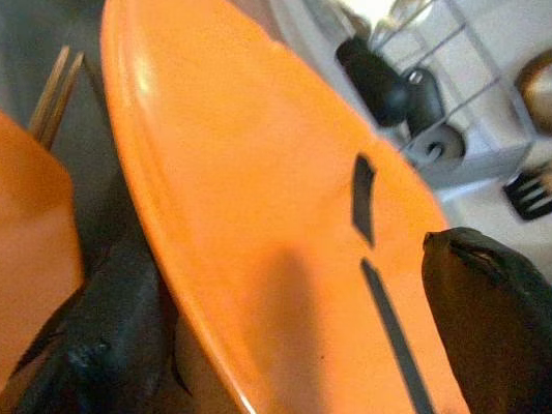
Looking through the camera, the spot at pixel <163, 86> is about 11 centimeters away.
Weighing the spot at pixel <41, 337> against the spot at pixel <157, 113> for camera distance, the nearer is the spot at pixel <41, 337>.
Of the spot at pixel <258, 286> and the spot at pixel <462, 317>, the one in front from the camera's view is the spot at pixel <462, 317>.
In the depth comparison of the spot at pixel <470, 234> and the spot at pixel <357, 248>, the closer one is the spot at pixel <470, 234>.
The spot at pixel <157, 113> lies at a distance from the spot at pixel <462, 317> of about 8 centimeters.
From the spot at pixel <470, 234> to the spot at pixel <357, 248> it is 8 centimeters.
